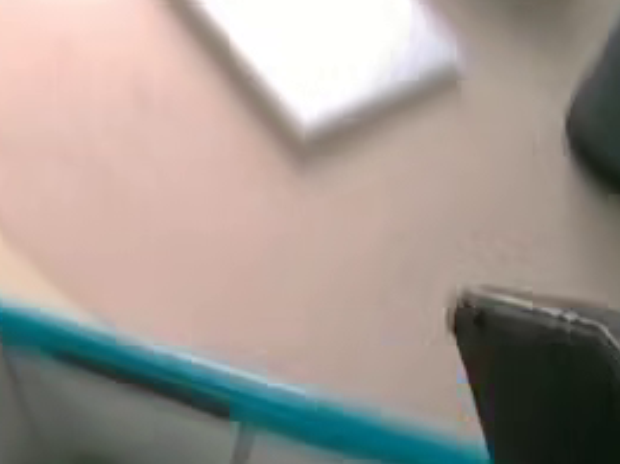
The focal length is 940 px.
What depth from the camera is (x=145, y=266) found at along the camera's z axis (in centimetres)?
32.7

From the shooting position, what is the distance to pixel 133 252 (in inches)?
13.00

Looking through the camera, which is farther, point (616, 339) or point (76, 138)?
point (76, 138)

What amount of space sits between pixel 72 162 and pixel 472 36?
17.2 centimetres

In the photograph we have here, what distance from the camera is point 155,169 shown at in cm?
35.2

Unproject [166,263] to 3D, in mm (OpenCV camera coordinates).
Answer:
(-51, 11, 329)

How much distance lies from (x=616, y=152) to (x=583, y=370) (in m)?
0.293

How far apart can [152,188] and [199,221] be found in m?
0.023

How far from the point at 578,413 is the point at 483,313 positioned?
0.060ft

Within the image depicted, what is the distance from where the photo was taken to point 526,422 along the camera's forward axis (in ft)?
0.298

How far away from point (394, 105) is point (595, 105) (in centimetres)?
7.2

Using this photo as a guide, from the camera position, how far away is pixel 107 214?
33.8 cm

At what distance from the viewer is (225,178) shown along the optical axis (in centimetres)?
35.4

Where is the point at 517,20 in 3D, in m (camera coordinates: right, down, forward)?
(0.084, -0.087, 0.413)

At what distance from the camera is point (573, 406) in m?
0.082

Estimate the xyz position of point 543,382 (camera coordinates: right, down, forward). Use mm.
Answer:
(20, 14, 88)

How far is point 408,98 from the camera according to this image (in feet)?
1.259

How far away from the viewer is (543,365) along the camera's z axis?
0.088 metres

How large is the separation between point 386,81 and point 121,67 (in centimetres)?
10.5
